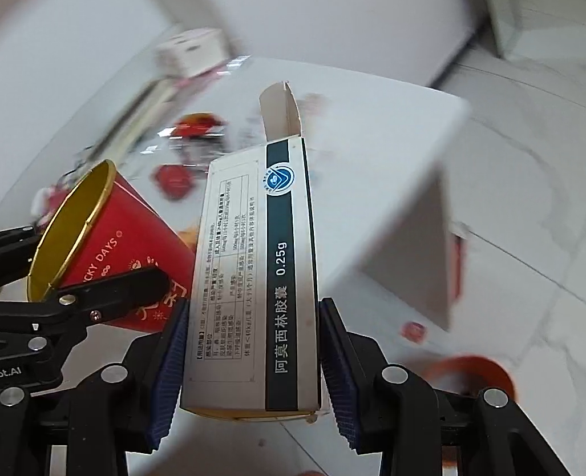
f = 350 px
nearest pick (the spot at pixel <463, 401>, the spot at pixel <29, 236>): The spot at pixel <463, 401>.
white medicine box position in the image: <257, 284>
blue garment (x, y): Blue garment not visible.
